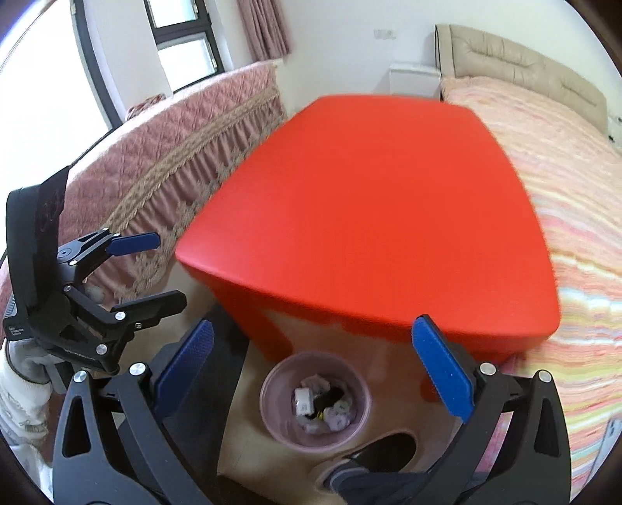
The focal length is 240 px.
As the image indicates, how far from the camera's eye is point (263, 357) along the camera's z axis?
2.152ft

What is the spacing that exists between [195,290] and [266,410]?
0.37 meters

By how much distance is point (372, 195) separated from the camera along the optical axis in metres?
0.31

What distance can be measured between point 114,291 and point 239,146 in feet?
1.68

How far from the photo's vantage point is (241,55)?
128.2 centimetres

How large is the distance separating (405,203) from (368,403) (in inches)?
13.51

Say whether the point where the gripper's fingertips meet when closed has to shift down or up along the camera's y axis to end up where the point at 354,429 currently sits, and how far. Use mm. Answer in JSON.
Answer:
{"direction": "down", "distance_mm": 285}

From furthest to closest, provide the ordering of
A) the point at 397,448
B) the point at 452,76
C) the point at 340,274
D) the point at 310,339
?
the point at 452,76
the point at 310,339
the point at 397,448
the point at 340,274

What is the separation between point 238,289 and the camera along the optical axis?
0.27 metres

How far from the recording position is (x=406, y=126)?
1.476ft

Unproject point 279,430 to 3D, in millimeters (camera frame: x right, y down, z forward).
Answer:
(-64, 365, 387)

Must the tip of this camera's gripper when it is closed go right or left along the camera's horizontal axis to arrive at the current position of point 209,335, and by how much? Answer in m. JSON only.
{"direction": "left", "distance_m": 0.049}

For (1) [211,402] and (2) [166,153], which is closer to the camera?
(1) [211,402]

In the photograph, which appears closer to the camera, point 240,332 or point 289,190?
point 289,190

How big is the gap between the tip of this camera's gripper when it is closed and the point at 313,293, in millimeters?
103

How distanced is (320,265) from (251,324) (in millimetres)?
304

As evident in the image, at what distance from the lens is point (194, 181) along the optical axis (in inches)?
20.45

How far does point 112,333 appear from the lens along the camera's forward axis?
0.317 feet

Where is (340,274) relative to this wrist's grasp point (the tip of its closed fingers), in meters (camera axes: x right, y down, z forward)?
(0.029, -0.014, 0.111)

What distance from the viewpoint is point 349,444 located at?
458mm

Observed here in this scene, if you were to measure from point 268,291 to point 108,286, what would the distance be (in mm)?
370

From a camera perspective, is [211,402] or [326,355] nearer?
[211,402]

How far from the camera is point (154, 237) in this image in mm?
205

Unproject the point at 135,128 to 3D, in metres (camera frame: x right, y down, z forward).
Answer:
(-0.349, -0.247, 0.333)

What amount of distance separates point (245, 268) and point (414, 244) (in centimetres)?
19.3

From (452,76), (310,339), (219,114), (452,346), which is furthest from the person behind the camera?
(452,76)

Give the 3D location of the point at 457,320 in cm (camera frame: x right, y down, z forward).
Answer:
(13.4, 6.2, 18.4)
